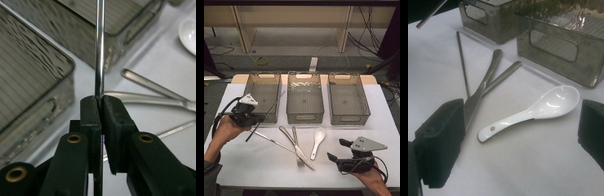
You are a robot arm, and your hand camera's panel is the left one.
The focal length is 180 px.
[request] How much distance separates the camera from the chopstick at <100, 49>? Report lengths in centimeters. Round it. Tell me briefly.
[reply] Along the camera's viewing axis, the chopstick at <100, 49> is 9 centimeters out.
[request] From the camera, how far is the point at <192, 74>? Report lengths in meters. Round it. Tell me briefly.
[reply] The range from the camera to the point at <192, 74> is 0.26 meters.
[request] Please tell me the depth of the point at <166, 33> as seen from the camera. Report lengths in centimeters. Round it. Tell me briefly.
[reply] From the viewpoint of this photo, the point at <166, 33> is 29 centimeters away.
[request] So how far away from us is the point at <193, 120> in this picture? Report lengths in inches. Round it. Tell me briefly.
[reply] The distance between the lens and the point at <193, 120> is 9 inches.
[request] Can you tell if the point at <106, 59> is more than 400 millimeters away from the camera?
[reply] No
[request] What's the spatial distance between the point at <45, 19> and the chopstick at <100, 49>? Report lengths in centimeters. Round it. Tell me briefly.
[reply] The point at <45, 19> and the chopstick at <100, 49> sit about 18 centimeters from each other.
